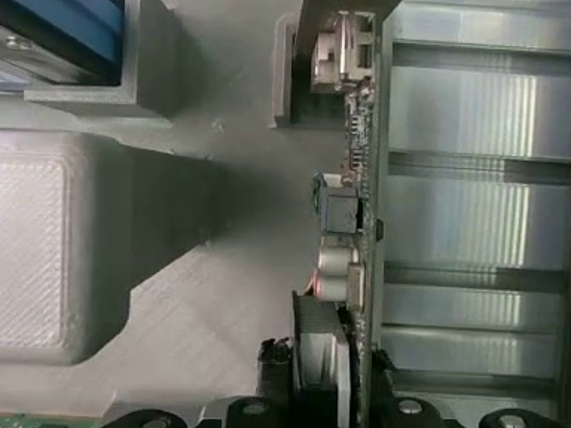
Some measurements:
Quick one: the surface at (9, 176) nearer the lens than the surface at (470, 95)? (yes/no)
yes
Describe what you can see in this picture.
A circuit board seen edge-on stands upright near the middle, with connectors and cylindrical parts along its left side. To its right is a shiny metal surface with dark ridges, and to its left are a grey surface and a pale rounded block. A blue item in a grey holder sits in the upper left, and dark gripper parts show along the bottom edge.
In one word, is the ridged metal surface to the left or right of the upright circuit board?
Right
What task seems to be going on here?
Handling a circuit board
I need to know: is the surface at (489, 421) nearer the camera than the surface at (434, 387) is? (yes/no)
yes
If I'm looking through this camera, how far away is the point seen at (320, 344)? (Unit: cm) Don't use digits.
thirteen centimetres
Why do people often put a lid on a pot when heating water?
The lid traps heat, so the water boils faster and uses less energy.
